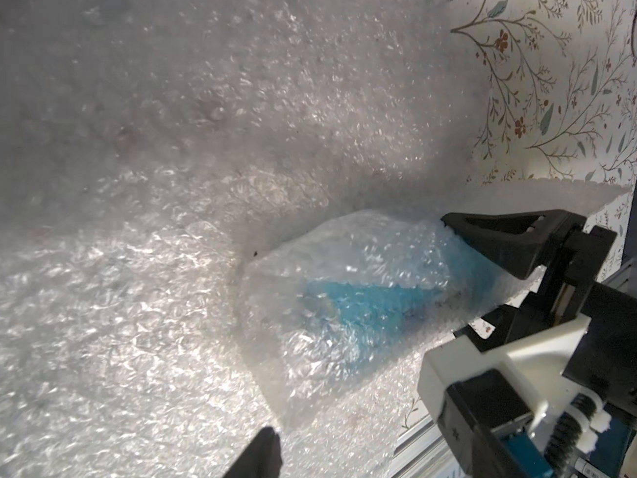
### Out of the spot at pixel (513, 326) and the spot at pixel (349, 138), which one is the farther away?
the spot at pixel (349, 138)

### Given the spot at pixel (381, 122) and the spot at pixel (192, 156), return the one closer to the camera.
the spot at pixel (192, 156)

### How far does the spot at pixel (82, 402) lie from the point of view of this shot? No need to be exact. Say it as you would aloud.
one hundred sixty-nine millimetres

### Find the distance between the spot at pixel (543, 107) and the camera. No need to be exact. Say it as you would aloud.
three hundred seven millimetres

